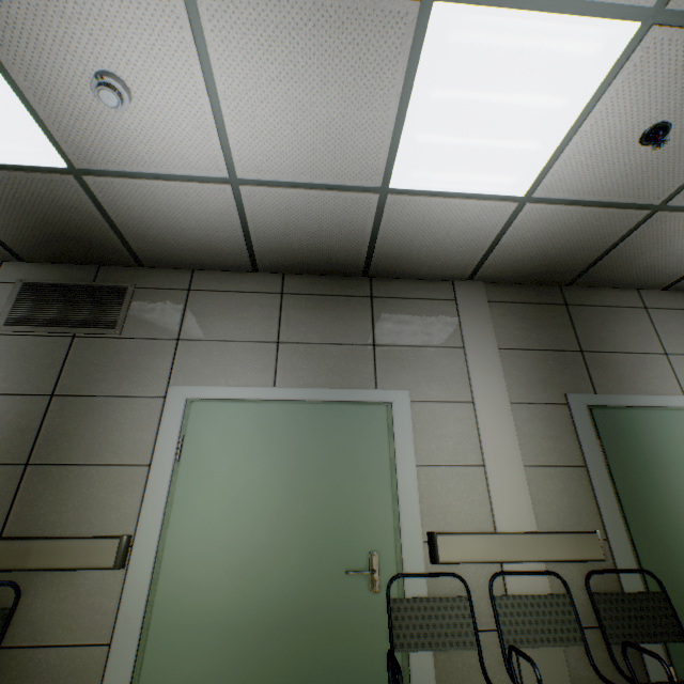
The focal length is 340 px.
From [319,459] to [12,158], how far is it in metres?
2.74

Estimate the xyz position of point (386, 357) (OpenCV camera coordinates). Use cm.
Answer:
(38, 13, 289)

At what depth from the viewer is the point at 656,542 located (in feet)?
7.93

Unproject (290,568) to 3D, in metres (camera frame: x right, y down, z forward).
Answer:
(-0.33, 1.44, 2.18)

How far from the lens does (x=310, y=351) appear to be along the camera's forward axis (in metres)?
2.87

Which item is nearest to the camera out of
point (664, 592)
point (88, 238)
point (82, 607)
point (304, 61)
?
point (304, 61)

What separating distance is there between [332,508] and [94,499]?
1.59m

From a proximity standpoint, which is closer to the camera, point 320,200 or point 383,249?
point 320,200

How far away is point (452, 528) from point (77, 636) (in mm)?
2371

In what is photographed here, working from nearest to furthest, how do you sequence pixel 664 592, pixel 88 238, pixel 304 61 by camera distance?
pixel 304 61, pixel 664 592, pixel 88 238

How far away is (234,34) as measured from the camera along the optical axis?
1.55 metres

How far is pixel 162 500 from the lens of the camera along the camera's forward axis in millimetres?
2283

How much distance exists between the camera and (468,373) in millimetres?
2869

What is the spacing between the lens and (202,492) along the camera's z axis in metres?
2.32

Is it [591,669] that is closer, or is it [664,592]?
[591,669]

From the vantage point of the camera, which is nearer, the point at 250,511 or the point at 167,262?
the point at 250,511

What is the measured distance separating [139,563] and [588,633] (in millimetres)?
2867

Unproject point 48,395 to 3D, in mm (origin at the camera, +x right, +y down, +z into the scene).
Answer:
(-2183, 402, 2545)

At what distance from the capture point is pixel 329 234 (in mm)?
2701

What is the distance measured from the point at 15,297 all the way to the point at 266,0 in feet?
9.77

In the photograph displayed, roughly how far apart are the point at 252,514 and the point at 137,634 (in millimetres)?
855

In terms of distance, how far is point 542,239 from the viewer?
9.07 feet

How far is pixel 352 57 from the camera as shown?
5.35 ft
